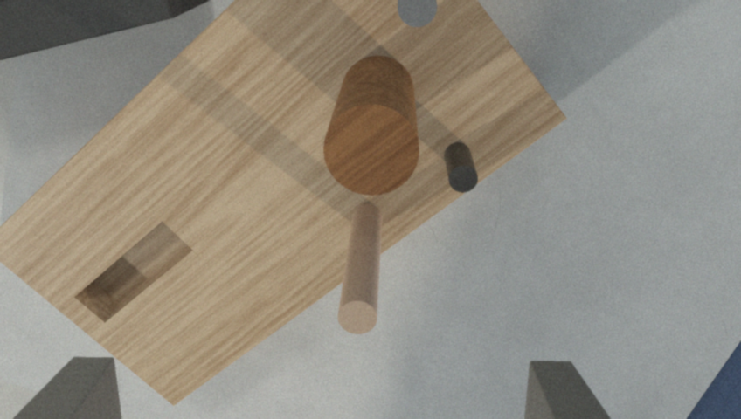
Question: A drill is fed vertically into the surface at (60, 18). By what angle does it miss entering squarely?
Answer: 0 deg.

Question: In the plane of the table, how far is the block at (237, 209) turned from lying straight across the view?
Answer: 41 deg.

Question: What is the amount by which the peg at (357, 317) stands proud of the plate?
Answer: 0.069 metres.

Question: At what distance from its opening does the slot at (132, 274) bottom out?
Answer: 0.016 metres.

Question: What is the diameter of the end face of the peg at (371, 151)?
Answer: 0.026 metres.

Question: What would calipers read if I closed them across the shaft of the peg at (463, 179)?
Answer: 0.010 metres.

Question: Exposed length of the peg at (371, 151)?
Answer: 0.063 metres.

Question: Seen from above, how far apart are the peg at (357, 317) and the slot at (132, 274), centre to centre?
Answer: 0.100 metres.

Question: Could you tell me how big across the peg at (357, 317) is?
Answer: 0.012 metres.

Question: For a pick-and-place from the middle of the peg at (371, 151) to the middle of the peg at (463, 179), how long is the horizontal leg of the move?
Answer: 0.037 metres.

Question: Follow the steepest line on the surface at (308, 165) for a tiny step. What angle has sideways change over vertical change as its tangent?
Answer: 90 deg.

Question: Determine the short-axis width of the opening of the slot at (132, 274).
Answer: 0.017 metres.

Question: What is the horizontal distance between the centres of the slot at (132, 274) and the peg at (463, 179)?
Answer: 0.140 metres.

